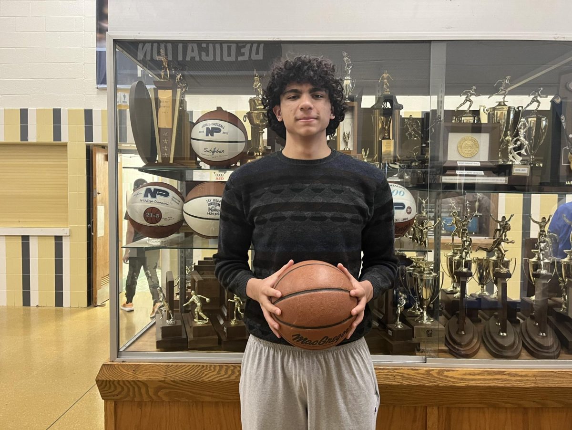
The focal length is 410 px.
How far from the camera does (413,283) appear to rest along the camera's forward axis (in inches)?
77.4

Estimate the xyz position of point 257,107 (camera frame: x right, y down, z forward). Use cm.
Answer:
(-14, -51, 194)

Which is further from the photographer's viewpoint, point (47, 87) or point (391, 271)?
point (47, 87)

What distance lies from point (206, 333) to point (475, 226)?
1.36 metres

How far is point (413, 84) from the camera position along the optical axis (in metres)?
1.94

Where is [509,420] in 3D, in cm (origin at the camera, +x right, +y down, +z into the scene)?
(95, 88, 176)

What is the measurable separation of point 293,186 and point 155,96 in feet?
3.23

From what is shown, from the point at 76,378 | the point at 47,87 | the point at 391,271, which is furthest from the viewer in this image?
the point at 47,87

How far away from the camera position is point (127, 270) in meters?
1.86

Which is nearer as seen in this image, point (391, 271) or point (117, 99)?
point (391, 271)

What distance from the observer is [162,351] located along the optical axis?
185 cm

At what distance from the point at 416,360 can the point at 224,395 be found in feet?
2.76

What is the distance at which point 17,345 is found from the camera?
3.54 meters

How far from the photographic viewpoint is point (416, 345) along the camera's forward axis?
6.04 feet

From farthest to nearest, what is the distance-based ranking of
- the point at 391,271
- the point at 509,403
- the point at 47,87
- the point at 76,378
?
the point at 47,87, the point at 76,378, the point at 509,403, the point at 391,271

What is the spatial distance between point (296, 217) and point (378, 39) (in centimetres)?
97

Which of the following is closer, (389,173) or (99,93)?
(389,173)

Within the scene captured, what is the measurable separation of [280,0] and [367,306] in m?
1.30

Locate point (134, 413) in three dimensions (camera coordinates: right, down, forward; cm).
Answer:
(-65, 85, 177)

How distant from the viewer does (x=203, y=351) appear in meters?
1.86

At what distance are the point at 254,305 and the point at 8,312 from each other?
441cm

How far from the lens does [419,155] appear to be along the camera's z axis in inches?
75.0

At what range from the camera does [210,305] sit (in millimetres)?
2064
